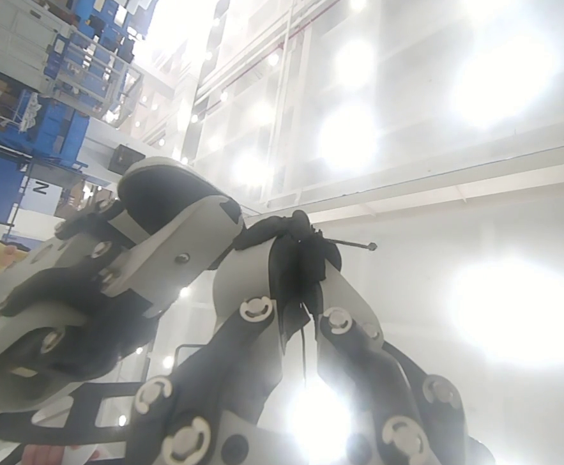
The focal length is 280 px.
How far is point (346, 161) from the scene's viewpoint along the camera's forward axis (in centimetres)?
694.1

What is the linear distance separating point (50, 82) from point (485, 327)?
8.108m

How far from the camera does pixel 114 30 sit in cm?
607.6

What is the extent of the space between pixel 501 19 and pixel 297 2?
7.017m

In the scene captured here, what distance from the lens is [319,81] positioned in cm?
841.1

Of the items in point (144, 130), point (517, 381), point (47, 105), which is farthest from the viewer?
point (144, 130)

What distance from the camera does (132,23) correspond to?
645.7 centimetres

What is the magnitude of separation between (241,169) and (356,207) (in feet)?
14.887

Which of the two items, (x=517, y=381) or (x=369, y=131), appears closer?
(x=517, y=381)

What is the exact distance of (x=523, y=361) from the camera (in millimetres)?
3945

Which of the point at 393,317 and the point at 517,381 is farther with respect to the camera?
the point at 393,317

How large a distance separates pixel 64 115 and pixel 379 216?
6.388m

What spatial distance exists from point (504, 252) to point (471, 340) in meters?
1.591

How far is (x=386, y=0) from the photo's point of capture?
23.971ft

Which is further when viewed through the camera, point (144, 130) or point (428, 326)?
point (144, 130)

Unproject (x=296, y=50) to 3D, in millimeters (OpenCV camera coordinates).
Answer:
(521, -5842, 9521)

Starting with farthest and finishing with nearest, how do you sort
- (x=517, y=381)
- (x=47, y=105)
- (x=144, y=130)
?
(x=144, y=130)
(x=47, y=105)
(x=517, y=381)

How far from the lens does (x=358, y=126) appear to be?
694.4 centimetres

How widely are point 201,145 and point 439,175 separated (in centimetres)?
738.7

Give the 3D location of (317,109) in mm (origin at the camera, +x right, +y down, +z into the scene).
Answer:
(1049, -3447, 8202)

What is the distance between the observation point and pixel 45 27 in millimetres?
4720

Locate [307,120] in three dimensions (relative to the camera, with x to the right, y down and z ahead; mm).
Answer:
(789, -3189, 8335)

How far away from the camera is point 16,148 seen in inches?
214.68
